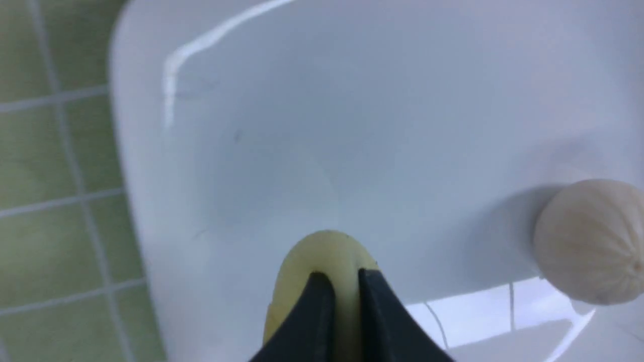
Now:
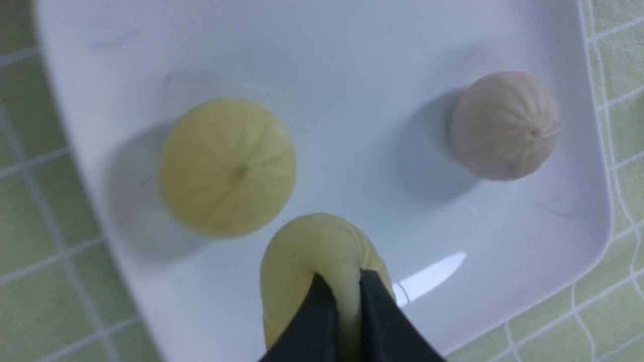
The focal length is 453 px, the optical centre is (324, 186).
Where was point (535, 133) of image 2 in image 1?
[639, 268]
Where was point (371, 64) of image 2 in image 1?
[457, 146]
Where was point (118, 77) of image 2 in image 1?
[186, 130]
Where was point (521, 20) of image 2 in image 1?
[640, 119]
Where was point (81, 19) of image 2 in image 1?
[157, 71]
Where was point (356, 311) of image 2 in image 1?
on the gripper
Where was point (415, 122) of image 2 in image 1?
[495, 216]
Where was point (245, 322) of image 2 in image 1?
out of view
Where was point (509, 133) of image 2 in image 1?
[606, 260]
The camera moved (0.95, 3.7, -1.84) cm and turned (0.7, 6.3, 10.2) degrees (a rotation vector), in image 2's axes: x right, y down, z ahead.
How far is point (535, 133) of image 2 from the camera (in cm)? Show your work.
Same point in image 1: (639, 268)
Lens distortion: small
Corrected for the turn = (639, 268) rotated by (-0.7, -6.3, -10.2) degrees = (580, 219)
Disparity in y = 219 − 133 = 86 px
Pixels from centre = 219 − 186 = 33 px
Depth = (focal length × move down − pixels from centre × move ahead) / disparity = (453 × 3.7 − 33 × (-1.84)) / 86 = (1676.1 − (-60.72)) / 86 = 1736.82 / 86 = 20.2 cm
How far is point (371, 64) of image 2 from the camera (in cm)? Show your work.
Same point in image 1: (457, 146)
Lens distortion: small
Corrected for the turn = (457, 146) rotated by (-0.7, -6.3, -10.2) degrees = (396, 134)
Disparity in y = 134 − 64 = 70 px
Pixels from centre = 134 − 186 = -52 px
Depth = (focal length × move down − pixels from centre × move ahead) / disparity = (453 × 3.7 − (-52) × (-1.84)) / 70 = (1676.1 − 95.68) / 70 = 1580.42 / 70 = 22.6 cm
